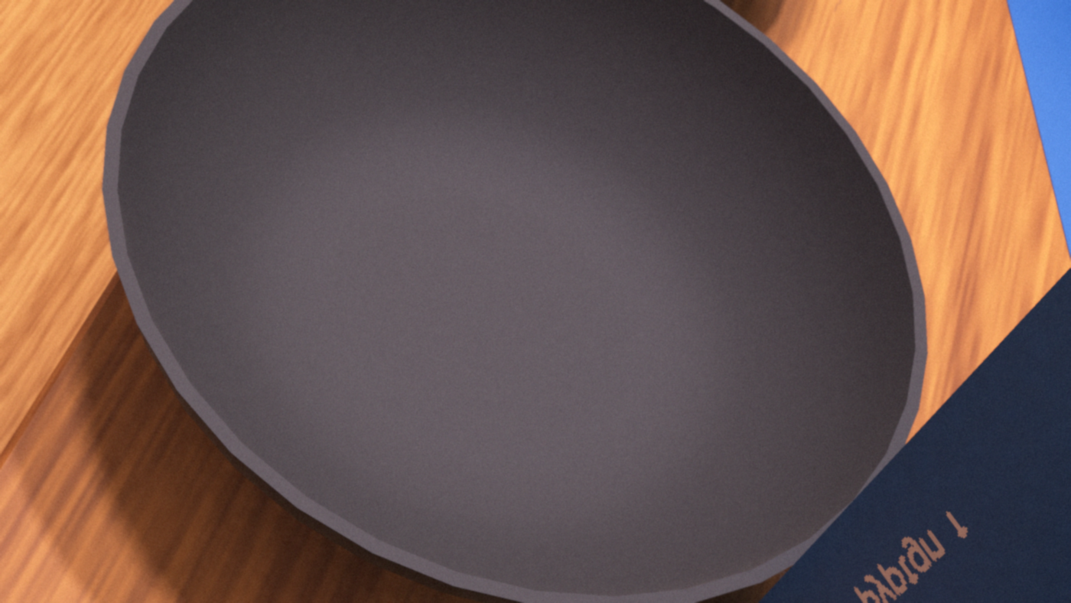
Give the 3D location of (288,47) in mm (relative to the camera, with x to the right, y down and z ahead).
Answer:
(-57, -59, 424)

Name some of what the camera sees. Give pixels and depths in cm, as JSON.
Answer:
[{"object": "bowl", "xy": [518, 284], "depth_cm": 43.1}]

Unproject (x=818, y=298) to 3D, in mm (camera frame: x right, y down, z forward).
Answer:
(66, -1, 430)

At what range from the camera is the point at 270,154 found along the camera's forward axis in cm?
42.0

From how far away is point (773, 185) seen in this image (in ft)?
1.459

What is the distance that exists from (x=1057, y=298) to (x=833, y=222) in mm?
165

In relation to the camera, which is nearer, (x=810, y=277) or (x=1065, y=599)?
(x=1065, y=599)

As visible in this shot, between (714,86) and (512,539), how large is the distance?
0.432 feet

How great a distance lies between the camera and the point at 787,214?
0.442 metres

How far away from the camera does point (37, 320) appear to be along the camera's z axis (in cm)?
114.3

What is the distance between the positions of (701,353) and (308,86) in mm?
111

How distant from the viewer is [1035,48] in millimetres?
549

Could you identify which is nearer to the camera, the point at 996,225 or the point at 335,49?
the point at 335,49

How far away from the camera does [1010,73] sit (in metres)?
0.539

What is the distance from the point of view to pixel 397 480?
1.278 feet

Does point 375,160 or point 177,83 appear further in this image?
point 375,160

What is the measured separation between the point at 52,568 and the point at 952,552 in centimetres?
17.3

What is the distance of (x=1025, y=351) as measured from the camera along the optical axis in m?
0.279
